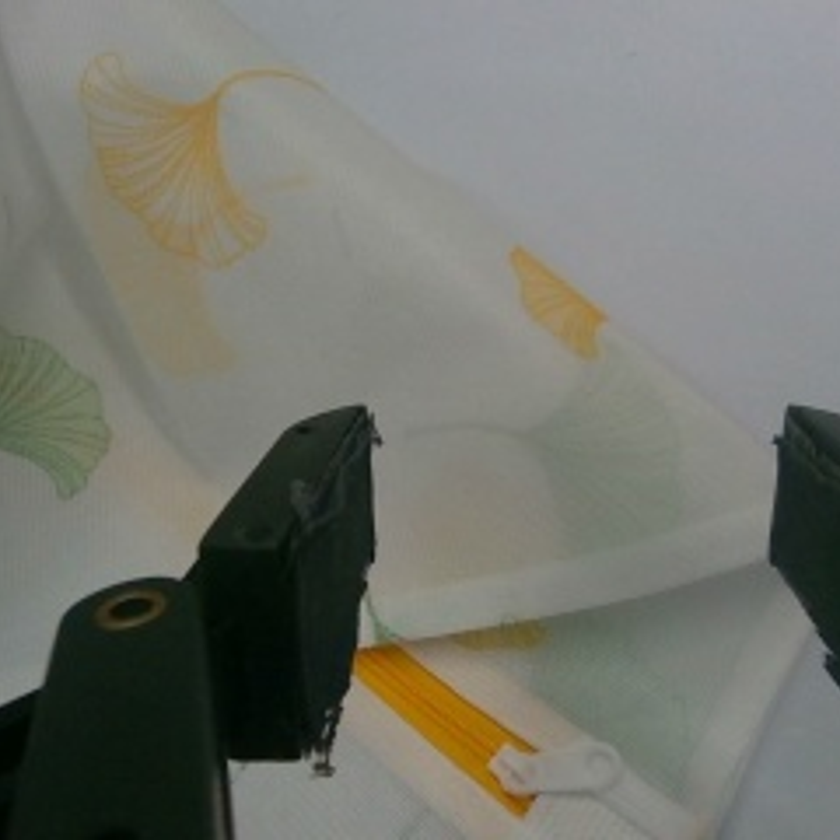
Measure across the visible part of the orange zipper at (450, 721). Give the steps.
True size: about 1.1 cm
Edge pixels: (431, 745), (466, 702)
Apparent size = sqrt((466 - 431)^2 + (745 - 702)^2) = 55 px
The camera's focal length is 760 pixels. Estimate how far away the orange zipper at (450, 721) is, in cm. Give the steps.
Distance from the camera = focal length * true size / apparent size = 760 * 1.1 / 55 = 15.2 cm
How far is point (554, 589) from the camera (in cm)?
17.4
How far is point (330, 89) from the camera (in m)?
0.35
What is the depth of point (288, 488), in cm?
8.2
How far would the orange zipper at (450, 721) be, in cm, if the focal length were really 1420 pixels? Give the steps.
Distance from the camera = focal length * true size / apparent size = 1420 * 1.1 / 55 = 28.4 cm
